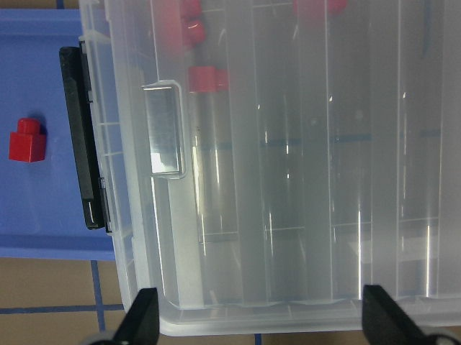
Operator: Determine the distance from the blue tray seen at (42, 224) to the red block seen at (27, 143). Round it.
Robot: Roughly 12 centimeters.
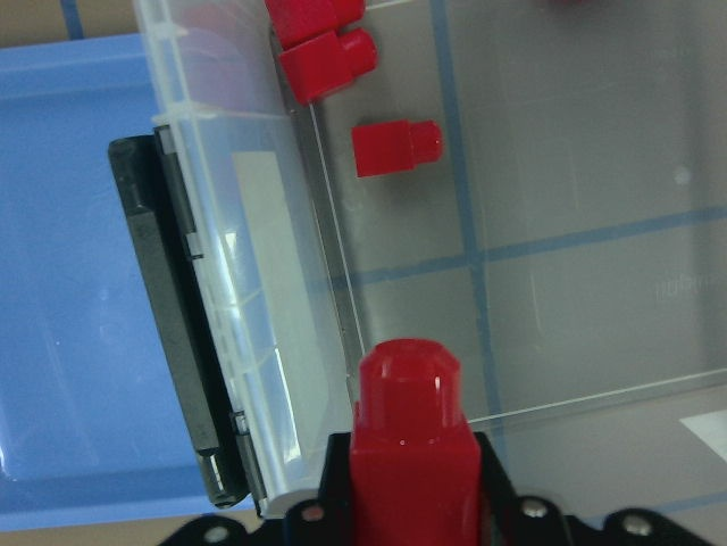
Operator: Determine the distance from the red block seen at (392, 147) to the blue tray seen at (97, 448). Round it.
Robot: Roughly 32 centimeters.
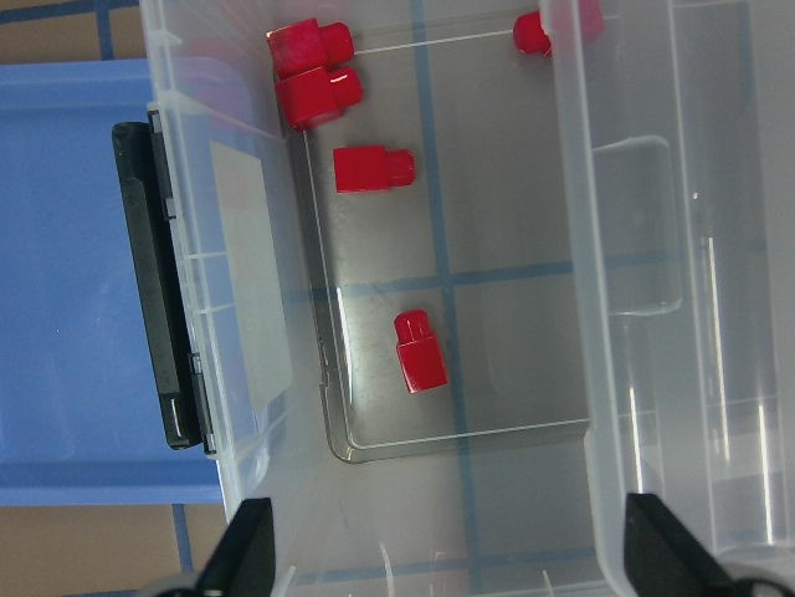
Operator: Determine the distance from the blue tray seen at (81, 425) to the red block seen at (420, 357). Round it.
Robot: Roughly 29 centimeters.
